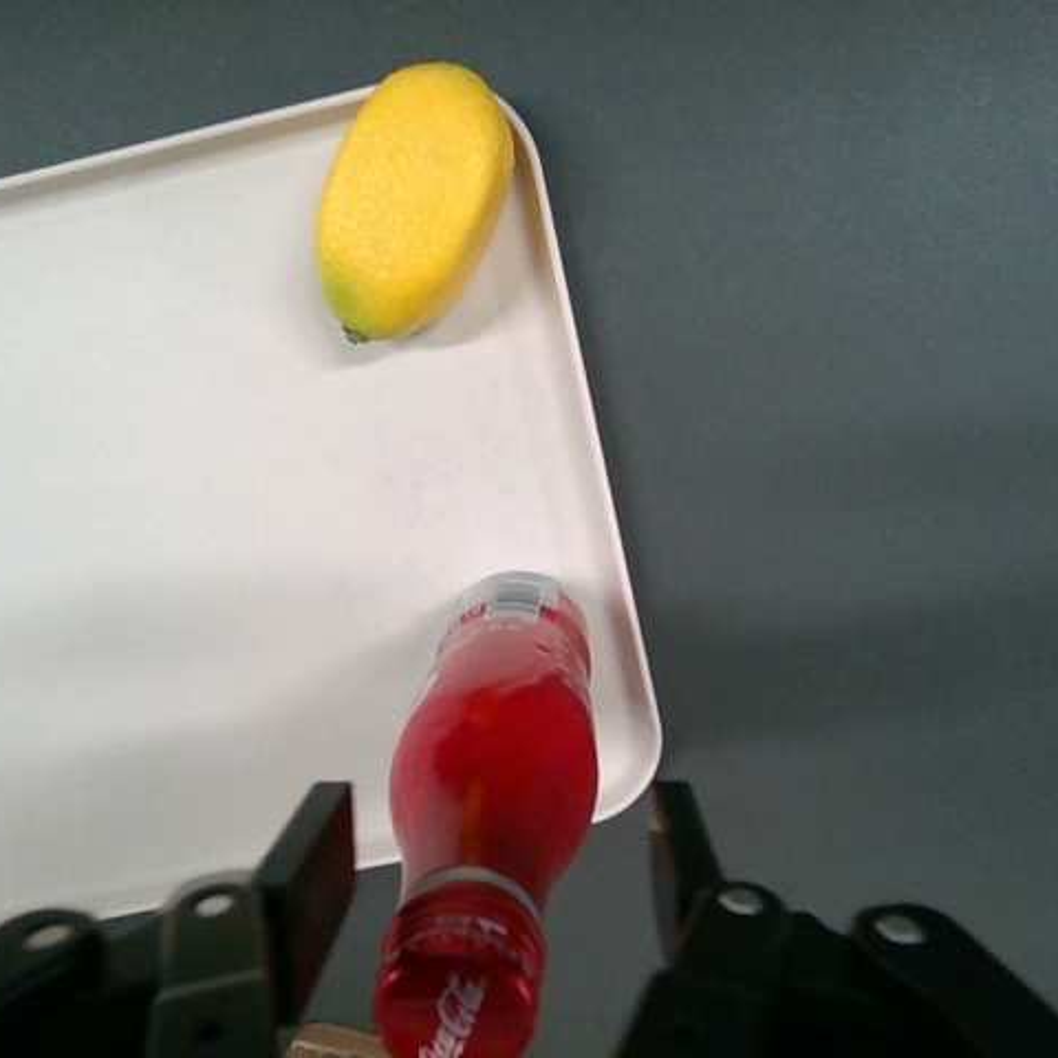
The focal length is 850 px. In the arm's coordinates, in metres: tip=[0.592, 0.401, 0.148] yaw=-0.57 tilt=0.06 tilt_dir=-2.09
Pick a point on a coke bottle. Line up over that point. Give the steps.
Coke bottle: at (490, 772)
Going straight down, the gripper lands at: (499, 746)
Offset right in the image ~ -0.002 m
Offset up in the image ~ -0.004 m
Image right, in the arm's axes = (cos(yaw), sin(yaw)) = (cos(-0.57), sin(-0.57)) = (0.842, -0.540)
Image up, in the arm's axes = (-sin(yaw), cos(yaw)) = (0.540, 0.842)
Move = offset right * image right + offset up * image up = -0.002 * (0.842, -0.540) + (-0.004) * (0.540, 0.842) = (-0.004, -0.002) m
New position = tip + move = (0.592, 0.401) + (-0.004, -0.002) = (0.588, 0.399) m
Distance to move = sqrt((-0.004)**2 + (-0.002)**2) = 0.004 m
Already lined up (within 0.02 m)? 0.004 < 0.02, so yes
